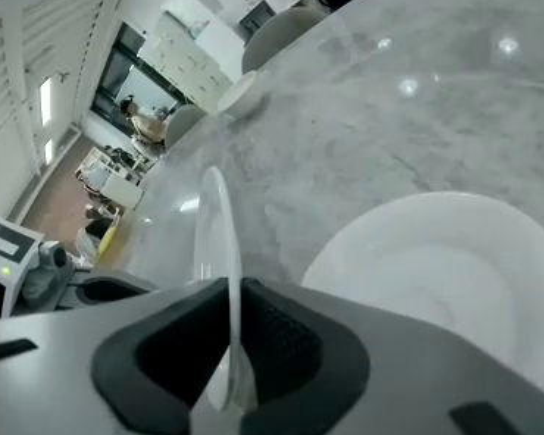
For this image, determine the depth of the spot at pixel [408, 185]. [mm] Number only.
149
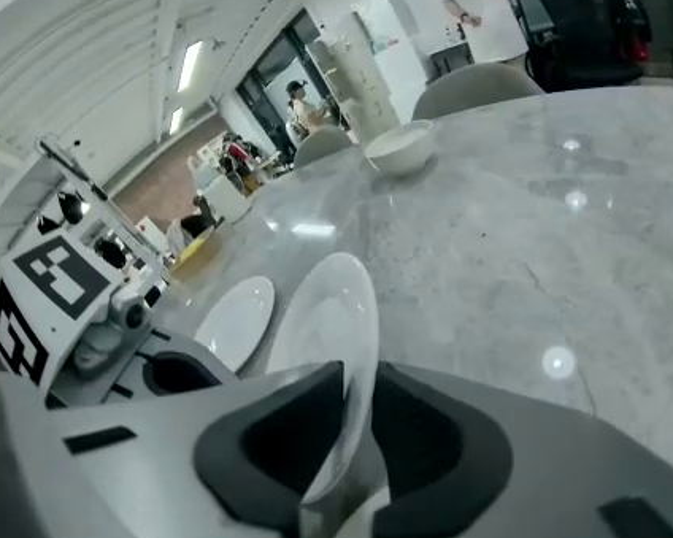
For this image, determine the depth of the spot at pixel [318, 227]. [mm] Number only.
349
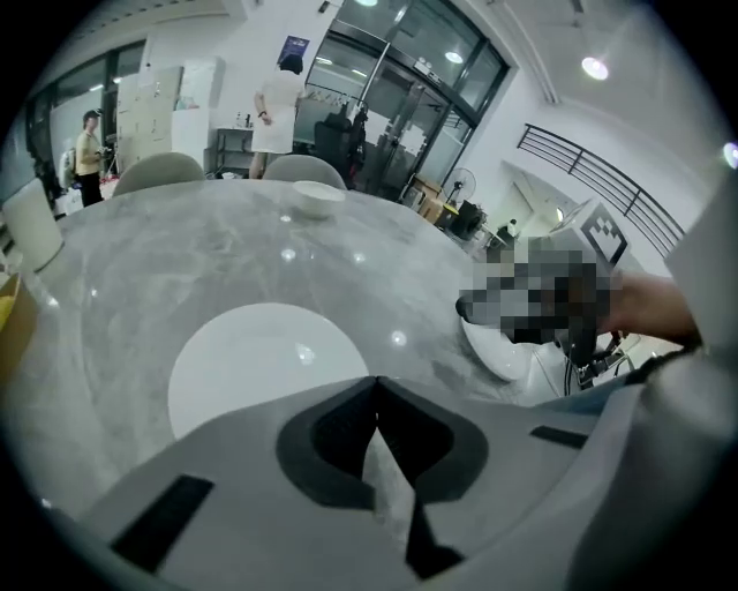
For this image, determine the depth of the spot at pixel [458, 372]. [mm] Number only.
195
